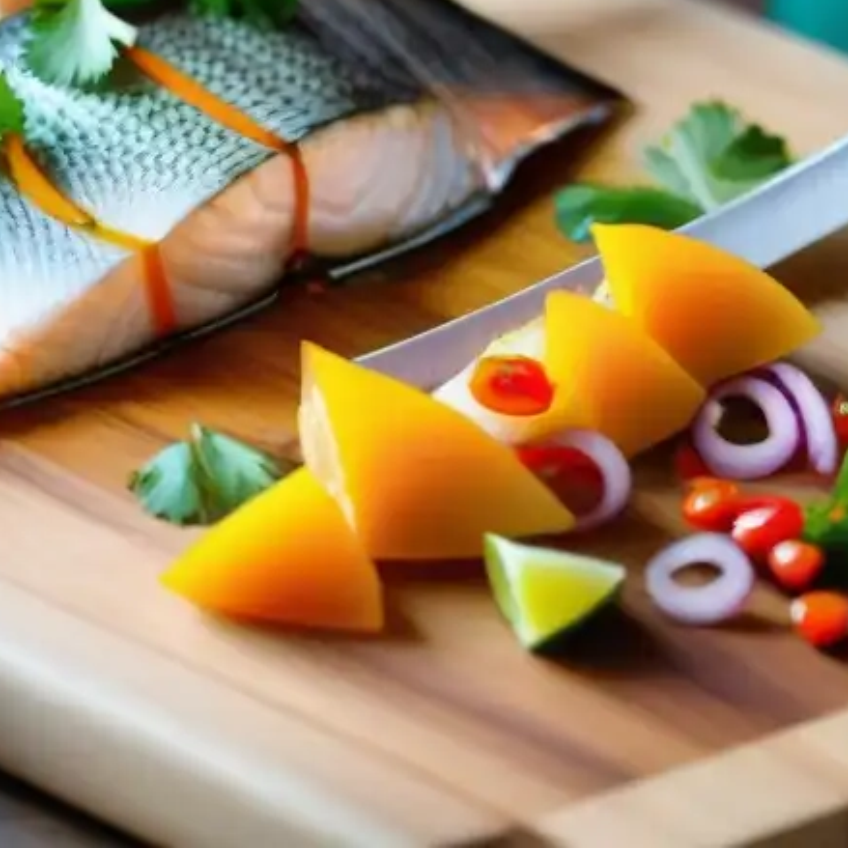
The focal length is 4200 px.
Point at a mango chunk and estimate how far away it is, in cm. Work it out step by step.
Pixel: (414, 466)
Opposite edges: (300, 398), (559, 532)
Apparent size = √((559 - 300)² + (532 - 398)²) = 292 px
Real size ≈ 4.9 cm
Distance = focal length × real size / apparent size = 4200 × 4.9 / 292 = 70.5 cm
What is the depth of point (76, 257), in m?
0.773
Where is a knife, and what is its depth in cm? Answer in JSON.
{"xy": [736, 223], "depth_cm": 79.5}
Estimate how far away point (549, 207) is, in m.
0.840
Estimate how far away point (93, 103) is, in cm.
80.2
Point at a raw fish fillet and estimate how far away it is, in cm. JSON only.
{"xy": [143, 161], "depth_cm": 79.1}
